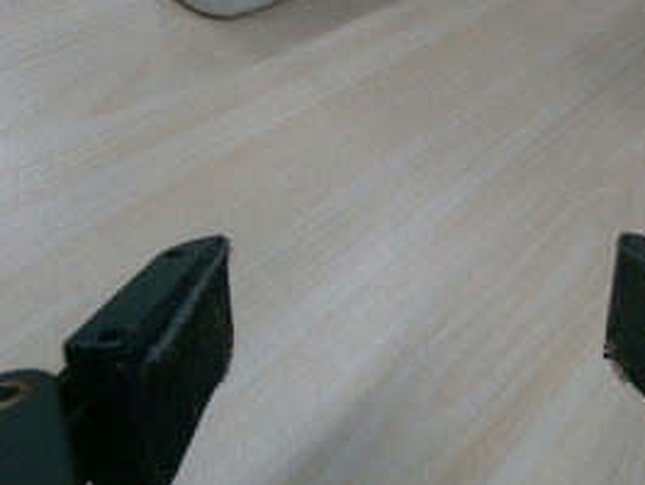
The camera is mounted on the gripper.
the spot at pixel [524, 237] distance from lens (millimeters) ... 194
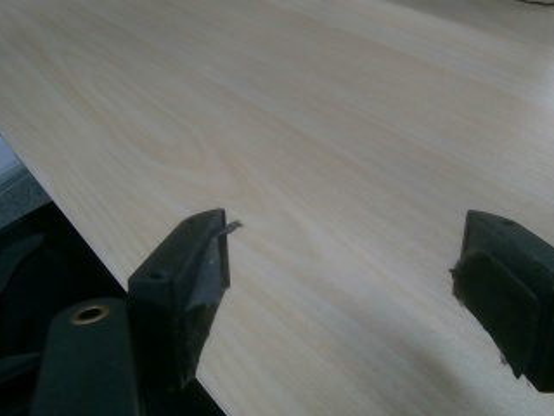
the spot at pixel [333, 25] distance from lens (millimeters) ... 238
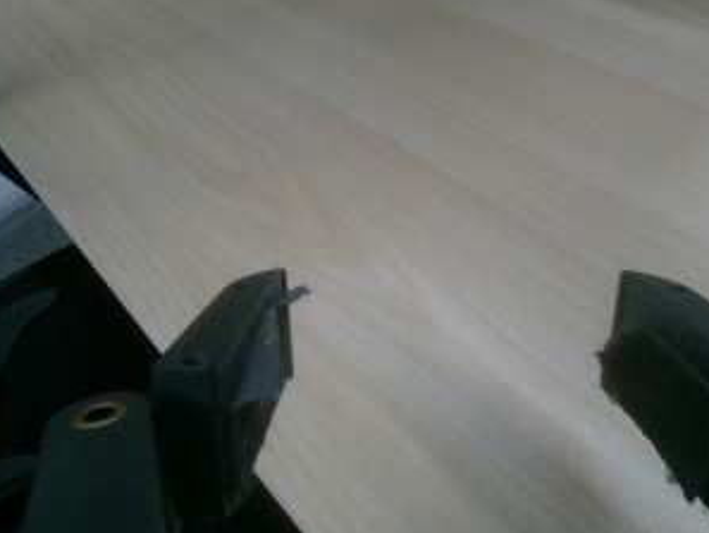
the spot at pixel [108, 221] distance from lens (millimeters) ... 206
